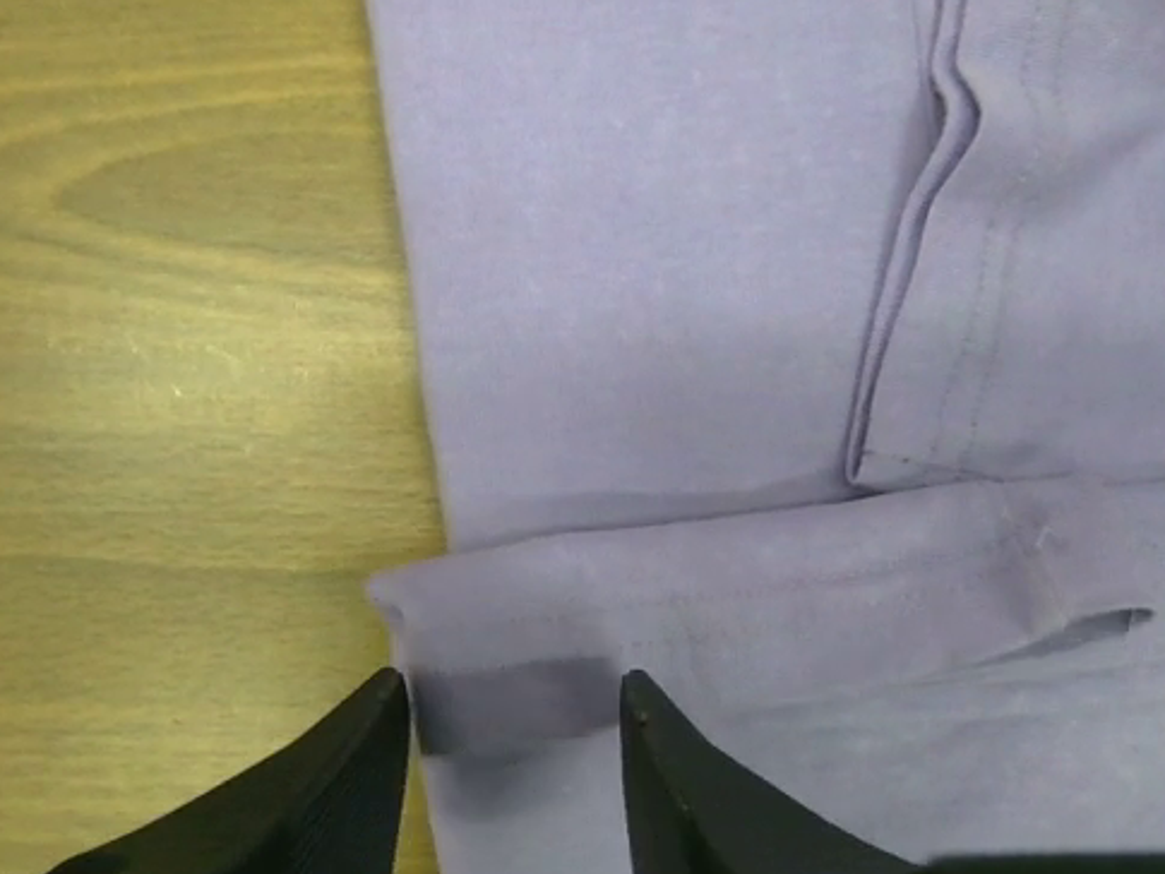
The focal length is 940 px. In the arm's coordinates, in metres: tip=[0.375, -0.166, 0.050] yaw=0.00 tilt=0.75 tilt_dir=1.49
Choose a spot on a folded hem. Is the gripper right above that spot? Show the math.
Folded hem: pixel (736, 601)
Where the gripper would land: (507, 677)
Error right in the image: about 0.039 m
Error up in the image: about 0.013 m
Image right, in the arm's axes = (cos(yaw), sin(yaw)) = (cos(0.00), sin(0.00)) = (1.000, 0.000)
Image up, in the arm's axes = (-sin(yaw), cos(yaw)) = (0.000, 1.000)
Move = error right * image right + error up * image up = 0.039 * (1.000, 0.000) + 0.013 * (0.000, 1.000) = (0.039, 0.013) m
Goal = tip + move = (0.375, -0.166) + (0.039, 0.013) = (0.414, -0.153) m
Distance to move = sqrt(0.039^2 + 0.013^2) = 0.041 m
Lined up (within 0.02 m)? 0.041 >= 0.02, so no
